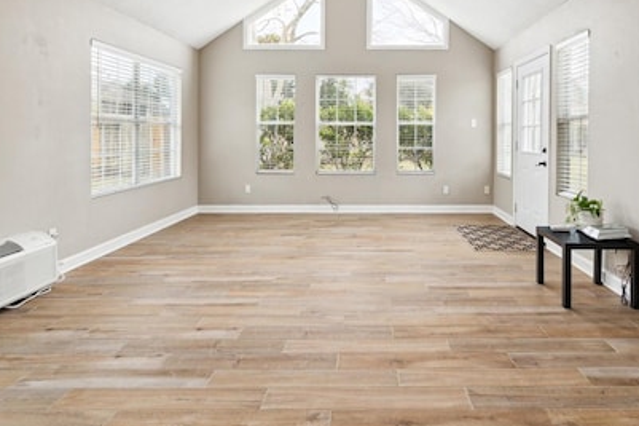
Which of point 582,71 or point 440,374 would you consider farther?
point 582,71

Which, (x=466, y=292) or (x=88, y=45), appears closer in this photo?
(x=466, y=292)

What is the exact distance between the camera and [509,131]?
666 cm

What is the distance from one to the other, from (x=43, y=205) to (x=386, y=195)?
4.61m

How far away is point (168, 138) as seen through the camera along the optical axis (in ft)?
22.7

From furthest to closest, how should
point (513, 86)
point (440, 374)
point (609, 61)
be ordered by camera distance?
point (513, 86)
point (609, 61)
point (440, 374)

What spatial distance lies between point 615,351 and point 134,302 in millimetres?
3046

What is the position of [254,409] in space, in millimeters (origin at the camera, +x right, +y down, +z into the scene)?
(-258, 807, 2302)

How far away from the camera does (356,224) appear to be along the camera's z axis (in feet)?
22.4

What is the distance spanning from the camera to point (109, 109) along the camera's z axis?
5397 millimetres

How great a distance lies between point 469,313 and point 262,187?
5.07m

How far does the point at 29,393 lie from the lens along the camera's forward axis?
2.56m

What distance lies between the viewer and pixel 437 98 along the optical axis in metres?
7.51

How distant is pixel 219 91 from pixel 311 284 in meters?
4.62

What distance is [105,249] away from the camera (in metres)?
5.35

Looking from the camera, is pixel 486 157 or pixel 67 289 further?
pixel 486 157

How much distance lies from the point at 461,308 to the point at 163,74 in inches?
192

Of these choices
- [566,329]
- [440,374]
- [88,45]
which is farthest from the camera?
[88,45]

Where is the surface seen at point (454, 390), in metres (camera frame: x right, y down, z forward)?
(0.62, 0.79, 2.36)

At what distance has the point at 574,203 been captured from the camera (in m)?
3.70

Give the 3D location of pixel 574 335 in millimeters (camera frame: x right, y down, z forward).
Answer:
(1458, 699, 2889)

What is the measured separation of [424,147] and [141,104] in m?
3.93

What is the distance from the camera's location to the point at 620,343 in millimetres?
2742
